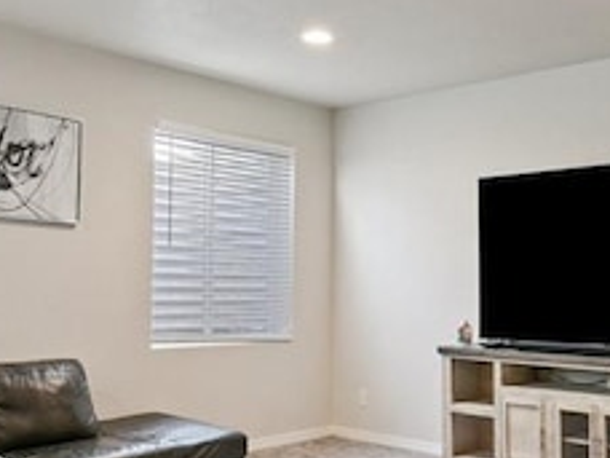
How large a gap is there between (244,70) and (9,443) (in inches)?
106

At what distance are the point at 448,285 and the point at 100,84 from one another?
8.53 feet

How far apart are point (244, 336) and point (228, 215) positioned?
2.87 ft

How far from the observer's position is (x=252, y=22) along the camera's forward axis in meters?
4.36

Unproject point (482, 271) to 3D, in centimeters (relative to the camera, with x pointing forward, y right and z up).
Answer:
(501, 120, -29)

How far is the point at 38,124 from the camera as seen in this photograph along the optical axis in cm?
479

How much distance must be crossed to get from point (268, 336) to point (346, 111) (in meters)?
1.90

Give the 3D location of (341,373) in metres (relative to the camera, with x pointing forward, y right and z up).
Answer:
(6.15, 0.32, -1.16)

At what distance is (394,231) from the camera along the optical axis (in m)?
5.85

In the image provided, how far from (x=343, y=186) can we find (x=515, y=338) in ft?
6.79

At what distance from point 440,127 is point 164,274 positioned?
2.18 metres

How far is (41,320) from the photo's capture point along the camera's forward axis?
477 centimetres

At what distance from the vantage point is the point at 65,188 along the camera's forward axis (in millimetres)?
4878

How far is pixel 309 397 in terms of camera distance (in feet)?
19.8

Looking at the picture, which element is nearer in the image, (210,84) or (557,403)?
(557,403)

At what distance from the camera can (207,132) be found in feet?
18.2

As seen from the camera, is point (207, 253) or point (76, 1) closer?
point (76, 1)

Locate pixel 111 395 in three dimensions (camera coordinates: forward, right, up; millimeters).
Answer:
(5010, -1165, -1046)

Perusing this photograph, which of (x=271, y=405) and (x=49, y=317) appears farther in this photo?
(x=271, y=405)

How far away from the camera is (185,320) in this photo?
5.42 metres

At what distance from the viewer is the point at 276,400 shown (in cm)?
581
